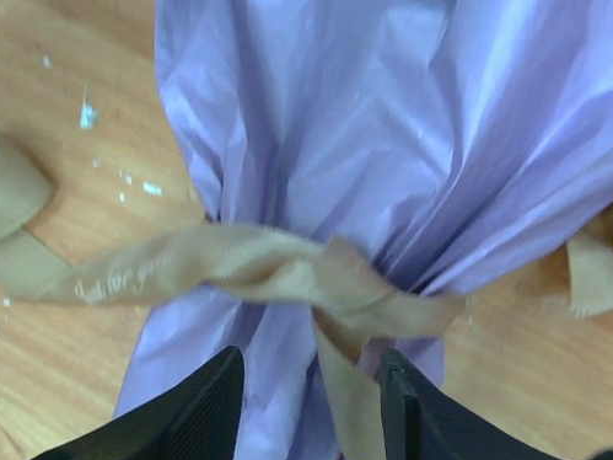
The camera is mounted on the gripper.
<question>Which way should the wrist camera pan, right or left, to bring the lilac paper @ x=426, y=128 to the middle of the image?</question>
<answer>right</answer>
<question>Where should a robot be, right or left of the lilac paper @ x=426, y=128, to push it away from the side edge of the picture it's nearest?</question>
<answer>right</answer>
